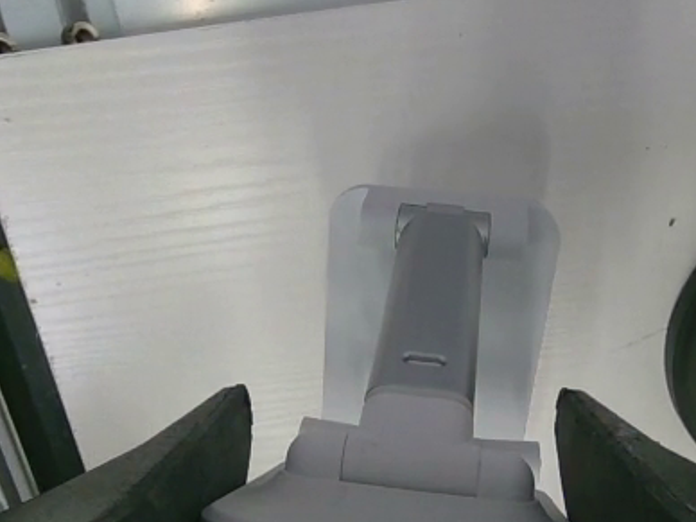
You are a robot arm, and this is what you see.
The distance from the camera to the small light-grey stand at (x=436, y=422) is 4.7 inches.
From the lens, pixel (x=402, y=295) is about 6.0 inches away.
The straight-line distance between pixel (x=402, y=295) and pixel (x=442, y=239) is 0.9 inches.
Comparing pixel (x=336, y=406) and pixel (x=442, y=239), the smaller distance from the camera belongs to pixel (x=442, y=239).
